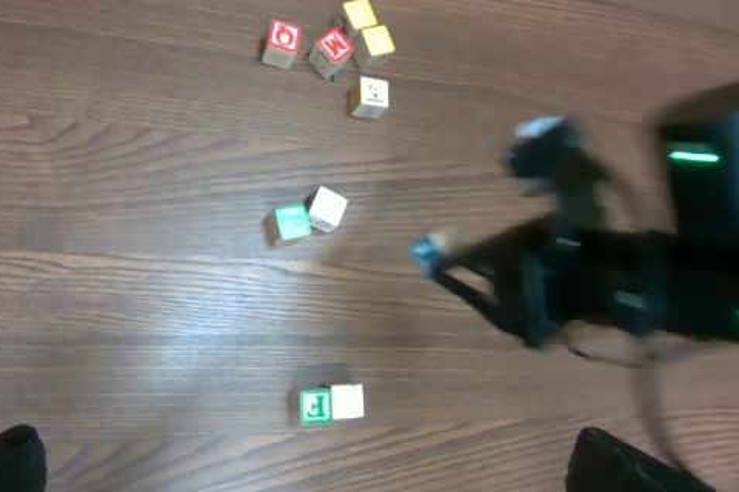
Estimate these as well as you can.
> For a loop over y counting up from 0 in top-left-origin pixel coordinates, which is reached first, the green block located at (316, 398) or the whitish block located at (370, 93)?
the whitish block
> Were the photo printed and hung upside down on a wall, which of the whitish block located at (370, 93) or the green block located at (316, 398) would be seen nearer the ceiling?
the green block
